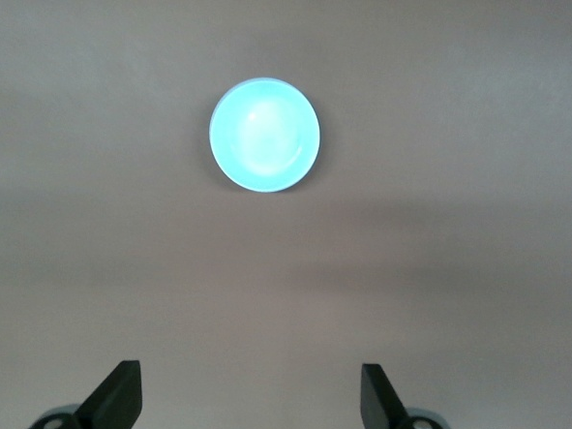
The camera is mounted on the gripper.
Looking at the wrist camera feed, what's the up/down separation between the blue bowl at pixel [264, 134] and the gripper's pointing line, in cm? Return JSON. Count down as positive.
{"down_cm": -14.5}

How far is it, along the gripper's heading, from the fingertips to the blue bowl at pixel [264, 134], in cm? Return JSON.
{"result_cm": 30.2}

